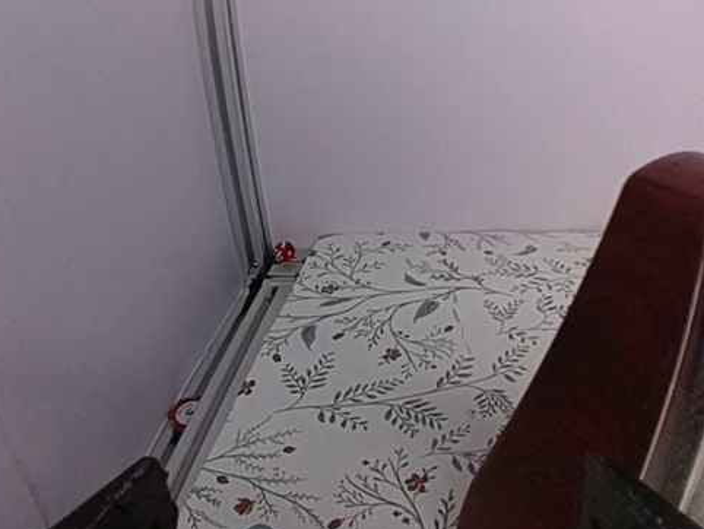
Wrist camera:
Which is at a greater distance from the camera, the surface at (x=212, y=447) or the surface at (x=270, y=56)?
Answer:
The surface at (x=270, y=56).
Which is the more faraway one, the surface at (x=244, y=130) or the surface at (x=92, y=332)?
Answer:
The surface at (x=244, y=130).
Please verify whether the lens is less than 7 inches from the surface at (x=528, y=95). Reply YES or NO.
Answer:
NO.
How far away does the surface at (x=206, y=319) sit from the point where this was shot?
Answer:
17.8 inches.
How far does the camera sit from the surface at (x=307, y=525)?
Answer:
9.5 inches.
